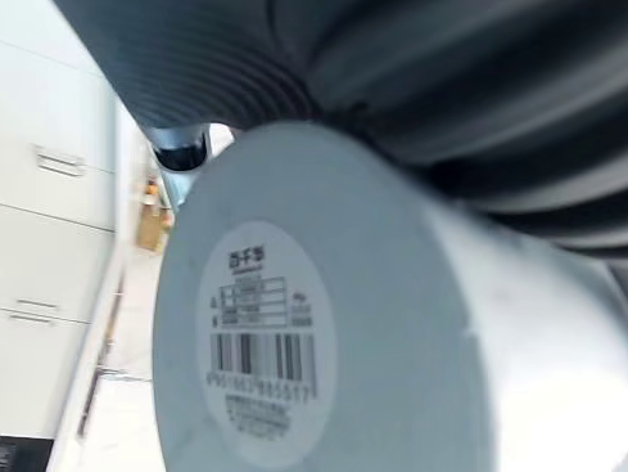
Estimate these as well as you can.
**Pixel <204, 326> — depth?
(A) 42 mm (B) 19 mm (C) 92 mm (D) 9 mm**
(C) 92 mm

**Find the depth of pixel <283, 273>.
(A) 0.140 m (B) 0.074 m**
(B) 0.074 m

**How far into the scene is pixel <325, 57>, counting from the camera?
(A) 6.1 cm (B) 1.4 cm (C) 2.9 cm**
(A) 6.1 cm

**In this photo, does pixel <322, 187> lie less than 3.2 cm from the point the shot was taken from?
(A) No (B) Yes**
(A) No

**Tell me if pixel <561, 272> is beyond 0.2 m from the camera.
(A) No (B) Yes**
(A) No

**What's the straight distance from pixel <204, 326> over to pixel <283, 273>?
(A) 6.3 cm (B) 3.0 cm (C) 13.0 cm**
(B) 3.0 cm

